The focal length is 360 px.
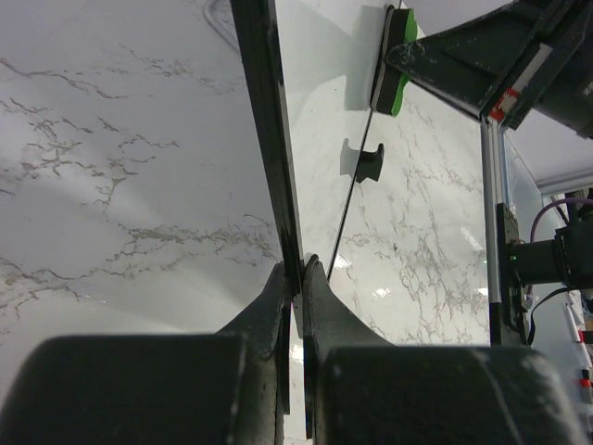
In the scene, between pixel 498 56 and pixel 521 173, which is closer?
pixel 498 56

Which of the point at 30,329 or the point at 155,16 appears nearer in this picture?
the point at 30,329

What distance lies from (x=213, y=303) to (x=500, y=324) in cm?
44.3

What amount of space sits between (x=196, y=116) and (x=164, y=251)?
0.082 meters

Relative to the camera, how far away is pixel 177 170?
0.635 feet

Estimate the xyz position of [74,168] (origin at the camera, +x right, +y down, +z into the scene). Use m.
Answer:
(-0.100, -0.024, 0.158)

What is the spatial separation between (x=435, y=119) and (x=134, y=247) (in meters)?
0.426

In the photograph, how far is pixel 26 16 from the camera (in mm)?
157

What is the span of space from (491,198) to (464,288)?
217 mm

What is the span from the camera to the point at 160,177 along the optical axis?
7.33 inches

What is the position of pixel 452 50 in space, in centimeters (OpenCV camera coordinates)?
(10.1, -11.6, 24.1)

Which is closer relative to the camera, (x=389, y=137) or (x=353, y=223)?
(x=353, y=223)

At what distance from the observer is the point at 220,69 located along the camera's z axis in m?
0.229

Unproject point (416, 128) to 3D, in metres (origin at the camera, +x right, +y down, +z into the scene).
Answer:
(0.135, -0.112, 0.426)

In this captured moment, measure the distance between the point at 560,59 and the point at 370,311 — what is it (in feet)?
0.675

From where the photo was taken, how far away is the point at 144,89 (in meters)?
0.189

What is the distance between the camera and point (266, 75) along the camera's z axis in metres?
0.085

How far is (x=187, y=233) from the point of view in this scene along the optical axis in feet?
0.626

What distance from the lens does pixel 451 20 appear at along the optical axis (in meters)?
0.551

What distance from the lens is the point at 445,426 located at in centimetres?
3.3

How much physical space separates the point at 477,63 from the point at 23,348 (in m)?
0.279

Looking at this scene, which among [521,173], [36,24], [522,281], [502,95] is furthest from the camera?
[521,173]

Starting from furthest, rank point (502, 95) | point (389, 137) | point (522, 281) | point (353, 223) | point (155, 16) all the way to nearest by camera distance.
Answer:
point (522, 281) → point (389, 137) → point (353, 223) → point (502, 95) → point (155, 16)
